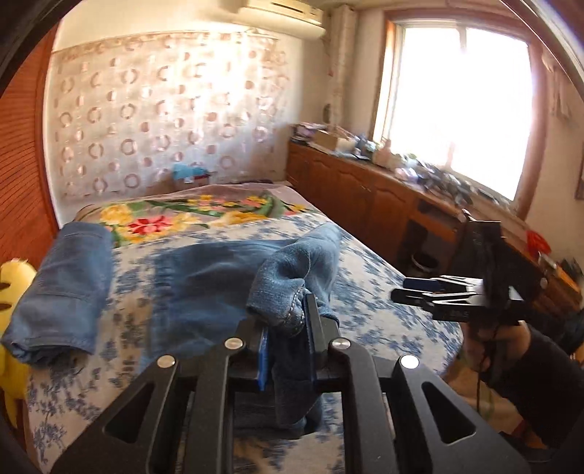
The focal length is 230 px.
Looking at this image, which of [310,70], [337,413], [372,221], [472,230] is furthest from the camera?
[310,70]

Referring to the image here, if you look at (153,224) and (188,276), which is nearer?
(188,276)

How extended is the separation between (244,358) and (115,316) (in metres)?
0.306

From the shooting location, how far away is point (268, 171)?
2.250m

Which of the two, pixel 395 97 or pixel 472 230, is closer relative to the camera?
pixel 472 230

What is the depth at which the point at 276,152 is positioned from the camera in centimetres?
218.5

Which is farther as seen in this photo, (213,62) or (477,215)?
(213,62)

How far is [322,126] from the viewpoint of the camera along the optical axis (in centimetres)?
199.5

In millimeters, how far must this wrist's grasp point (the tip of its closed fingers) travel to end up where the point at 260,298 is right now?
30

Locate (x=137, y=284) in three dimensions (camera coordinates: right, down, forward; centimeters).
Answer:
(-25.6, 7.1, 30.5)

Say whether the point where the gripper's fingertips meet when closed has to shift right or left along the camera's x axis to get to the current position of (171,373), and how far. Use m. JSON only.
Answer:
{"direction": "left", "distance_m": 0.037}

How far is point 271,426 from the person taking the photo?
0.162m

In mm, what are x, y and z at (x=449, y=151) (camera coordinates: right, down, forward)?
(1232, -712, 1321)

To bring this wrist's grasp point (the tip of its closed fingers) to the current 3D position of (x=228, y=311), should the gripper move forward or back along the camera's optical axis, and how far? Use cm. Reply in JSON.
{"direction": "forward", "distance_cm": 12.6}

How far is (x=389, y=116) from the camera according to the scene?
1.689 m

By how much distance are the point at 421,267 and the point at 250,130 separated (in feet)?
6.117

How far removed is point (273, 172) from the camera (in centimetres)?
228.4

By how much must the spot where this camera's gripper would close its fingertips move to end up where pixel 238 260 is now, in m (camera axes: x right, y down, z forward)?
(-0.073, -0.009, 0.178)

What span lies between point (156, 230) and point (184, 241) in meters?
0.655

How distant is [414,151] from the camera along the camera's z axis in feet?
5.219

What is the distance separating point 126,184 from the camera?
1.553 m

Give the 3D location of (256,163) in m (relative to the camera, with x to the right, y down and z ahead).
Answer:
(-0.344, -0.790, 2.135)

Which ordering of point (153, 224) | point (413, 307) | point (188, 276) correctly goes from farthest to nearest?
point (153, 224) → point (413, 307) → point (188, 276)

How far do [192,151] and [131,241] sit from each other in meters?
1.275

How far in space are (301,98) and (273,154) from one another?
0.691 metres

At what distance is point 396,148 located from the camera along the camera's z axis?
160.2 cm

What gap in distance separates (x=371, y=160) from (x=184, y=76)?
178.5 centimetres
